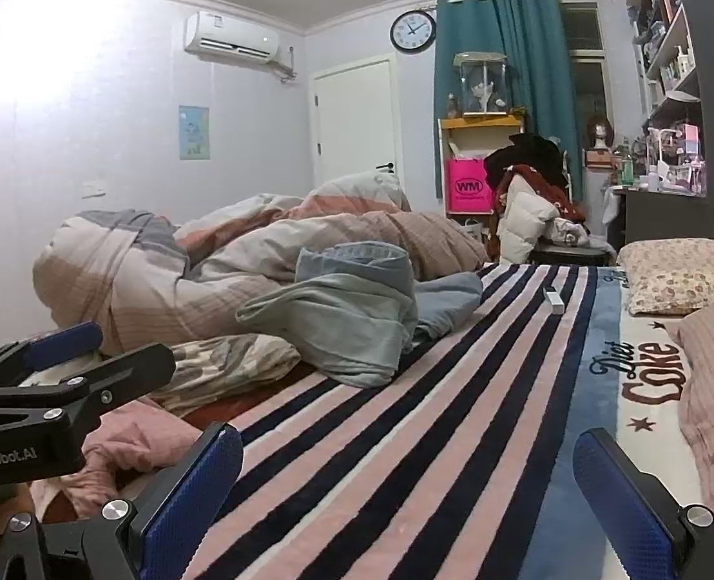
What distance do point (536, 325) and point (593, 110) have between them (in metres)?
2.621

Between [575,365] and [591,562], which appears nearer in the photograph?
[591,562]

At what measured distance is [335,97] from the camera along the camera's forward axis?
348.1 cm

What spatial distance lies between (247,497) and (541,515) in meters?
0.295

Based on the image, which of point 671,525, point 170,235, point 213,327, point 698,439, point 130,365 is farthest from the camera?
point 170,235

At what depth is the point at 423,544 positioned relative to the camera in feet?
0.937

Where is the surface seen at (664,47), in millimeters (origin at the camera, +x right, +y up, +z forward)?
(1476, 1276, 1256)

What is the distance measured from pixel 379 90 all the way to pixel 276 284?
2979 mm

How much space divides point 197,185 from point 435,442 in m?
2.789

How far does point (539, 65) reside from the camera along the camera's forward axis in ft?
7.864

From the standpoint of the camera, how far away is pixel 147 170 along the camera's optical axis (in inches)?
91.85

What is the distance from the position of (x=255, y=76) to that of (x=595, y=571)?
3684 millimetres

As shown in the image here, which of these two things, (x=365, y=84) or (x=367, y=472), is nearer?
(x=367, y=472)

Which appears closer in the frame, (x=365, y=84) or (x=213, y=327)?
(x=213, y=327)

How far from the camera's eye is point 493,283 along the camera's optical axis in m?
1.119

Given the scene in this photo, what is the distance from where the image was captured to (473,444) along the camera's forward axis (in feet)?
1.381

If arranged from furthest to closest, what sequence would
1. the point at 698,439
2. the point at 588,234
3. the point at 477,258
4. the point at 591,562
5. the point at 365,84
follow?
the point at 365,84
the point at 588,234
the point at 477,258
the point at 698,439
the point at 591,562

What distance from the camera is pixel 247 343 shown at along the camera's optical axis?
0.621 meters

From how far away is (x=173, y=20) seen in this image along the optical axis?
2.230 metres

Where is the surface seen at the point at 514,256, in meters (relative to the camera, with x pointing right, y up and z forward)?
(0.803, 0.180, 1.925)

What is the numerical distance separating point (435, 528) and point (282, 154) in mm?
3562

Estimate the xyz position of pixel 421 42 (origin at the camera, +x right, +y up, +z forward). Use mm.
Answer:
(484, 2142, 2916)

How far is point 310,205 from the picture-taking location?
1.031 m
